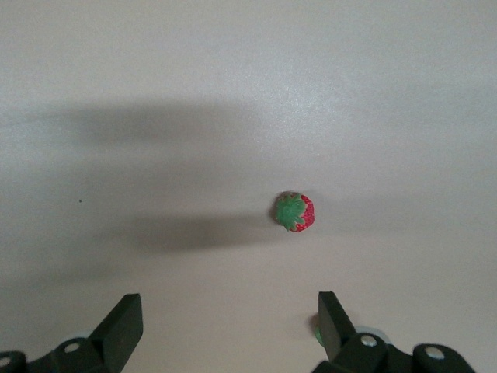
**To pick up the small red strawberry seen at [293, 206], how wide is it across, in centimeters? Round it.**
Looks like 3 centimeters.

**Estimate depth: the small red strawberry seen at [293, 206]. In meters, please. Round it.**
The camera is 0.24 meters from the small red strawberry seen at [293, 206].

